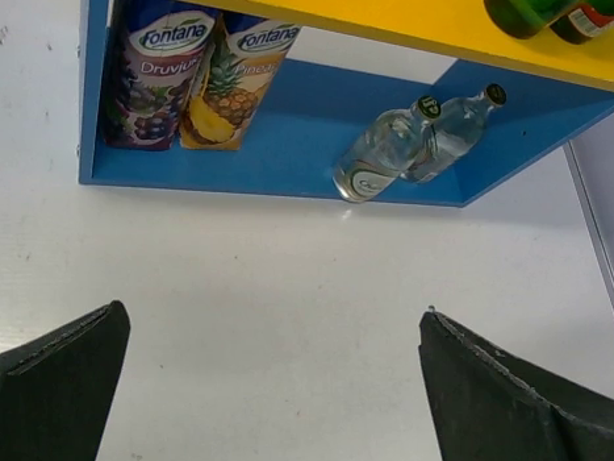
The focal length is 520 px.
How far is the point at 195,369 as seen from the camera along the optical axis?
1.656 ft

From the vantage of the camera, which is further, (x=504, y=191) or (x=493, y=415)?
(x=504, y=191)

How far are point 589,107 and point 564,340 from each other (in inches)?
13.38

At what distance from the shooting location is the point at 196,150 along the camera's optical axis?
0.587 m

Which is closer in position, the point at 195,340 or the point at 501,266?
the point at 195,340

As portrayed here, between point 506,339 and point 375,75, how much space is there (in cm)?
41.1

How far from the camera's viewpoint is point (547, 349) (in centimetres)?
71.1

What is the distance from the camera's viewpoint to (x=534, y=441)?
79 mm

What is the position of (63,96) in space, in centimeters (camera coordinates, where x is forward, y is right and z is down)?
(55.6, -26.4, -14.4)

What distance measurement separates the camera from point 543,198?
828 mm

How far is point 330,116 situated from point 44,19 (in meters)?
0.357

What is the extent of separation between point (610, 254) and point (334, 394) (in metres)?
0.594

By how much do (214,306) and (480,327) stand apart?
0.357 meters

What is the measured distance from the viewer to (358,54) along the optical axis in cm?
76.5

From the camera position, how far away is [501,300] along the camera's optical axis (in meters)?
0.709

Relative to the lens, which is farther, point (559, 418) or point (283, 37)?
point (283, 37)

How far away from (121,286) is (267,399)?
18.8 centimetres

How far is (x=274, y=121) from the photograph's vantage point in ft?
2.127

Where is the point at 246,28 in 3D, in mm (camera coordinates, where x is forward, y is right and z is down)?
(423, -49, -163)

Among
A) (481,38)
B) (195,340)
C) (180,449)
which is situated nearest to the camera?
(481,38)

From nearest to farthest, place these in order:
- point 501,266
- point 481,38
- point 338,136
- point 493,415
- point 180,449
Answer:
point 493,415 → point 481,38 → point 180,449 → point 338,136 → point 501,266

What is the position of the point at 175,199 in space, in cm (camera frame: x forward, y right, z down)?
(56.5, -14.5, -3.4)

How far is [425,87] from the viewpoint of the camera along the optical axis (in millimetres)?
794
